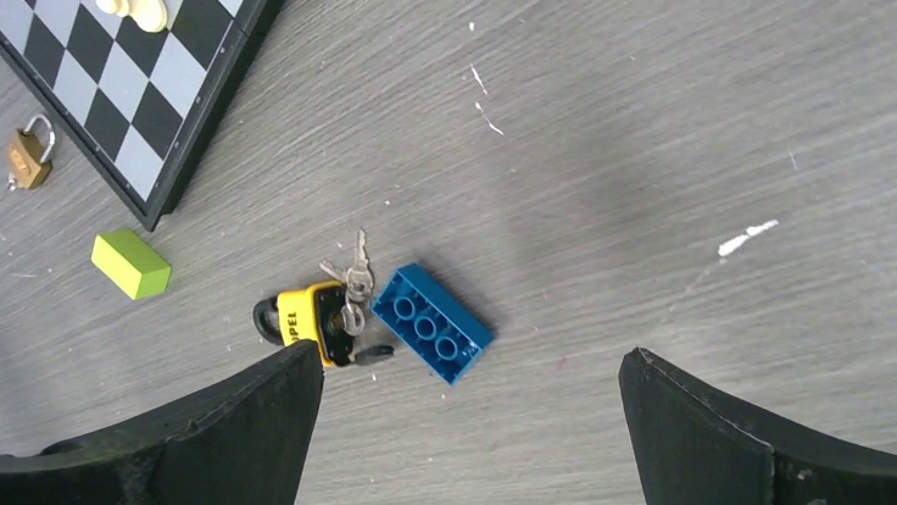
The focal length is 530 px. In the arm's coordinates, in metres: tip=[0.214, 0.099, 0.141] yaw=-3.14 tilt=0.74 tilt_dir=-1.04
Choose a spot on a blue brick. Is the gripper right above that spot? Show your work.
Blue brick: pixel (418, 310)
Going straight down, the gripper lands at: (584, 267)
Error right in the image ≈ -0.084 m
Error up in the image ≈ -0.028 m
Image right, in the arm's axes = (cos(yaw), sin(yaw)) = (cos(-3.14), sin(-3.14)) = (-1.000, -0.002)
Image up, in the arm's axes = (-sin(yaw), cos(yaw)) = (0.002, -1.000)
Move = error right · image right + error up · image up = -0.084 · (-1.000, -0.002) + (-0.028) · (0.002, -1.000) = (0.084, 0.028) m
New position = tip + move = (0.214, 0.099) + (0.084, 0.028) = (0.298, 0.127) m
Distance to move = √(0.084² + 0.028²) = 0.089 m
Lined up (within 0.02 m)? 0.089 ≥ 0.02, so no
